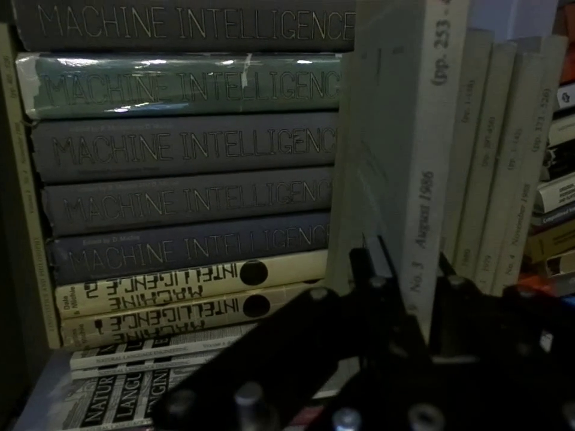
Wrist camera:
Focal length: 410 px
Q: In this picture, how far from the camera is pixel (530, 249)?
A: 38.7 cm
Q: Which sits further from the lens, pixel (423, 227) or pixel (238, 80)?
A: pixel (238, 80)
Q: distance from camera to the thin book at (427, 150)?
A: 10.6 cm
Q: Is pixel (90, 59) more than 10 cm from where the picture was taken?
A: yes
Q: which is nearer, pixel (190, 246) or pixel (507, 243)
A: pixel (507, 243)
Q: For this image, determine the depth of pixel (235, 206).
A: 32.9 cm
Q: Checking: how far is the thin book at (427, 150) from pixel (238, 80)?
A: 21.8 cm
